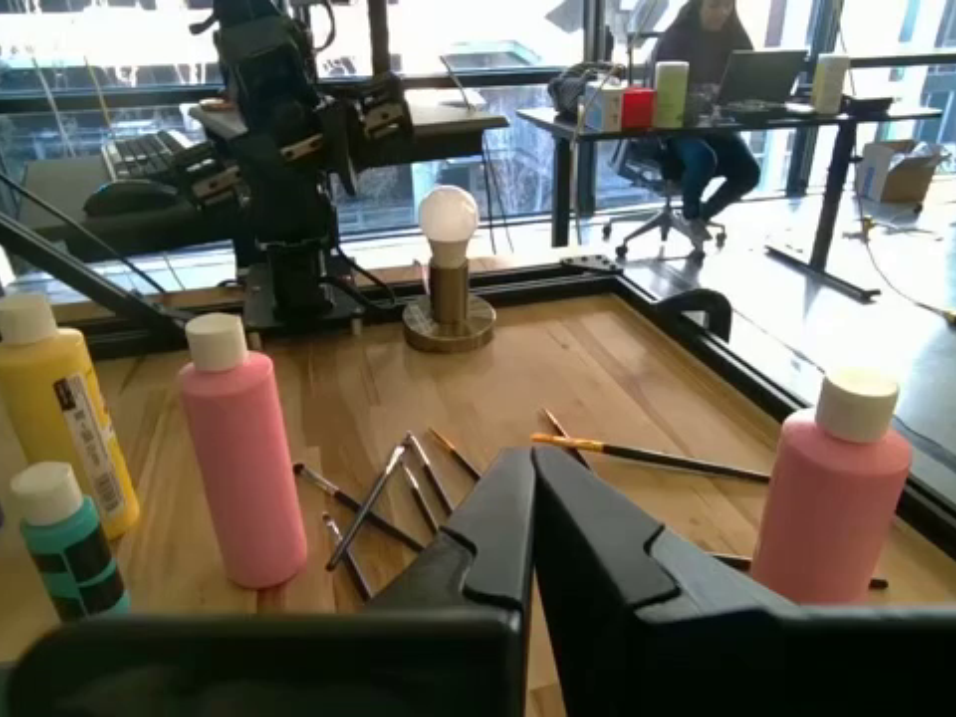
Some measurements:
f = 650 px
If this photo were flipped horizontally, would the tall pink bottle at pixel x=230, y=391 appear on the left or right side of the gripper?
right
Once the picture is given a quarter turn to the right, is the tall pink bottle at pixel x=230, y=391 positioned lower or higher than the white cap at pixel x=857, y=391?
higher
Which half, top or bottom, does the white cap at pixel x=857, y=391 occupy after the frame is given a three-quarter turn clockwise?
top
